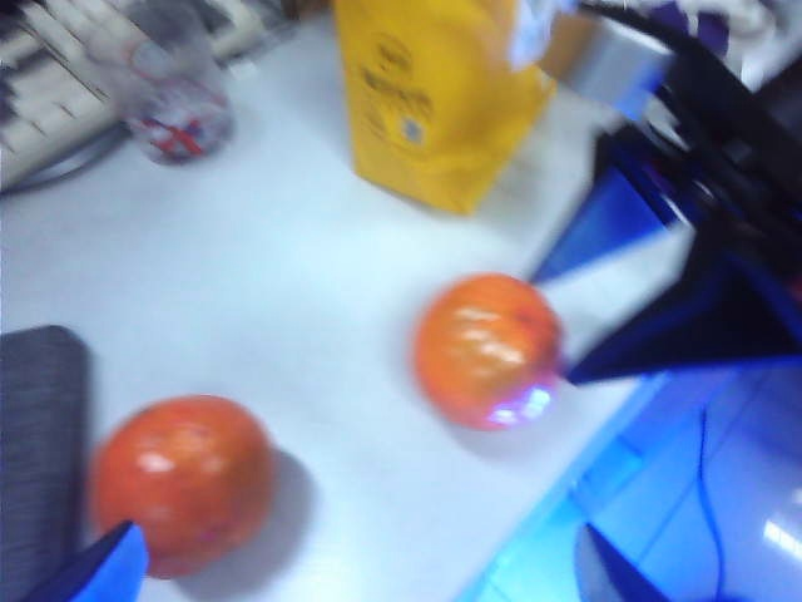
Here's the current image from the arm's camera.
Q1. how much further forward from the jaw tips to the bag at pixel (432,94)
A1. Approximately 262 mm

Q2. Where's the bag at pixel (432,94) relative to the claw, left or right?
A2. Right

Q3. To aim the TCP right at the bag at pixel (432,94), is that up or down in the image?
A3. Up

